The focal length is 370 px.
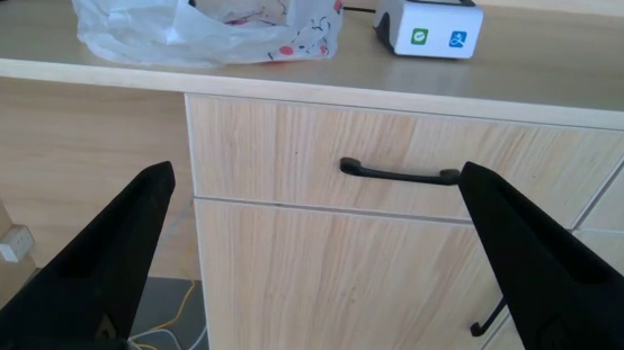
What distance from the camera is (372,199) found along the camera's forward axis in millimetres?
431

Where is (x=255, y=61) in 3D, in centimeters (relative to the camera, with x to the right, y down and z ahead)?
(-5.5, -10.8, 35.7)

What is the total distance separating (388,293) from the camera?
20.98 inches

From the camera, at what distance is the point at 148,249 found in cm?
10.2

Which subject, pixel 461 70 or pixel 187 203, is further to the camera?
pixel 187 203

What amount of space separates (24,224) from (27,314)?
53.15 inches

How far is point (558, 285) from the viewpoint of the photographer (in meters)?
0.08

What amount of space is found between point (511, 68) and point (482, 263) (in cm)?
25.0

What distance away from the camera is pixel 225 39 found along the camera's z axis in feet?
0.93

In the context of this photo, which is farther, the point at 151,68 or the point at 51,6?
the point at 51,6

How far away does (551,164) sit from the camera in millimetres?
408

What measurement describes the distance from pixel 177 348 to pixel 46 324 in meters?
1.15

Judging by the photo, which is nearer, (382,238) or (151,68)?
(151,68)

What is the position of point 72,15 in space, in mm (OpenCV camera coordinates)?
(-307, -205, 462)

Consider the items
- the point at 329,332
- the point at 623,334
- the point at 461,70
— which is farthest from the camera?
the point at 329,332

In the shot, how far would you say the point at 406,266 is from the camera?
501 mm

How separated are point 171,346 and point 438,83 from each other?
1049 mm

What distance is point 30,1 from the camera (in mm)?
500

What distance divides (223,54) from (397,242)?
30.6 cm

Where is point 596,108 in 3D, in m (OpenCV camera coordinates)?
(0.274, -0.064, 0.374)

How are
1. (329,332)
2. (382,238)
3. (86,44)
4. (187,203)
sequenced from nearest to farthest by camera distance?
(86,44), (382,238), (329,332), (187,203)

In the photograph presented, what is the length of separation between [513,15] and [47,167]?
3.791 feet

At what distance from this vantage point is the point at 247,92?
1.141 feet
